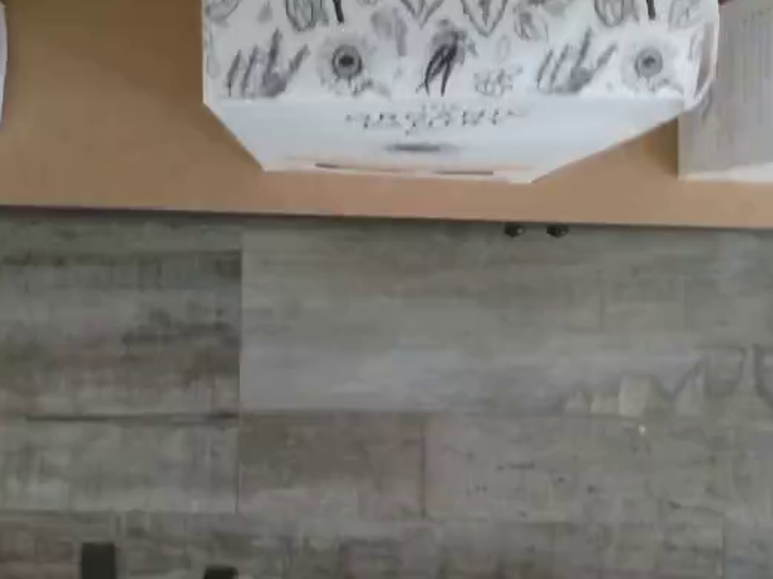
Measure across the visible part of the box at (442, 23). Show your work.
True size ≈ 12.1 cm
Edges: (204, 23), (717, 23)
Apparent size = 717 − 204 = 513 px
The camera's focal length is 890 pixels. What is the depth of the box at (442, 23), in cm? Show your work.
Depth = focal length × true size / apparent size = 890 × 12.1 / 513 = 21.0 cm
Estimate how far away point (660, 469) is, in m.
0.459
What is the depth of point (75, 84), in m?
0.403
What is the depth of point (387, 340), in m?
0.468
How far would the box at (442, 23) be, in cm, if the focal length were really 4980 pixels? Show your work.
Depth = focal length × true size / apparent size = 4980 × 12.1 / 513 = 117.5 cm
